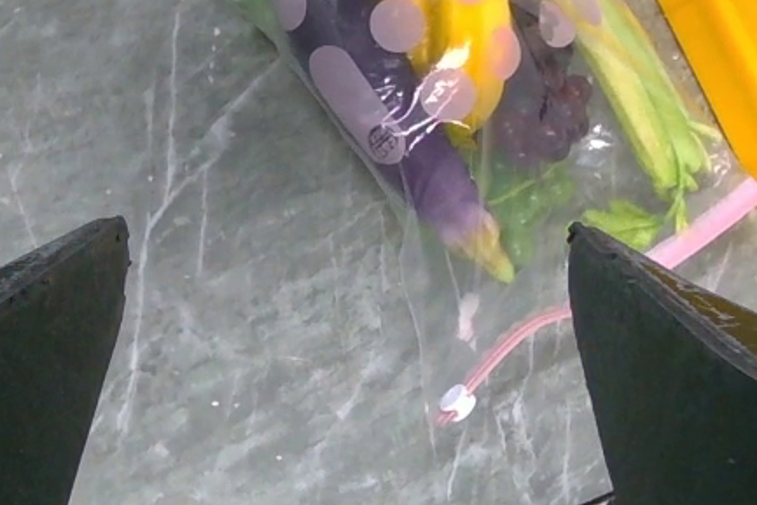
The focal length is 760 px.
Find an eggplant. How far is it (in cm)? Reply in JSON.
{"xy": [361, 74], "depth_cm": 35.4}
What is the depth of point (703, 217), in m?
0.444
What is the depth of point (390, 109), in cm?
35.4
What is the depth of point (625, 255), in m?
0.122
